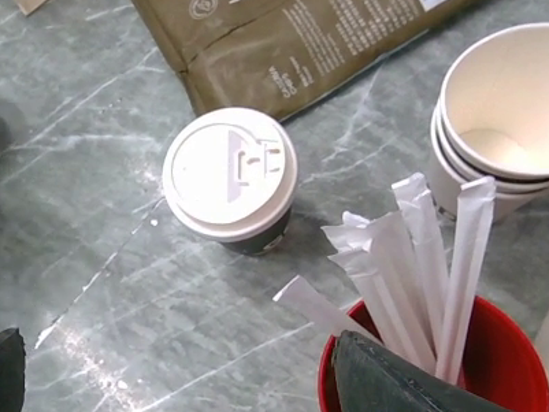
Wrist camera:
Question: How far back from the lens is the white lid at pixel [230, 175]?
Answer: 0.342 meters

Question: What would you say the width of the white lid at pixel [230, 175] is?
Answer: 0.085 meters

